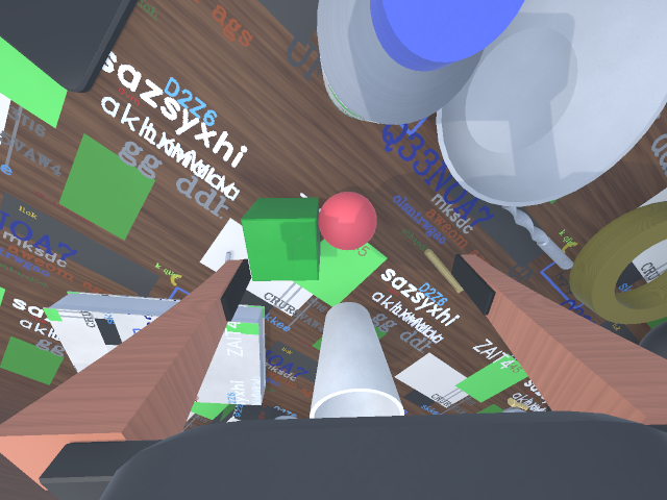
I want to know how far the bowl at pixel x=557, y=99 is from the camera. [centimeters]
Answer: 16.9 centimeters.
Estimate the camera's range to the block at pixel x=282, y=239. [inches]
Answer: 6.5 inches.
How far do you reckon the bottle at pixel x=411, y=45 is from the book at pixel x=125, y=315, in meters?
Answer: 0.279 meters.
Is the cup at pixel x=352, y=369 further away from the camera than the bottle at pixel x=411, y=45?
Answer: Yes.
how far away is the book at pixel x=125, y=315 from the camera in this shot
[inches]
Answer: 8.8 inches.
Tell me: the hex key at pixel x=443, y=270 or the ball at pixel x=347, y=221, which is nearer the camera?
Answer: The ball.
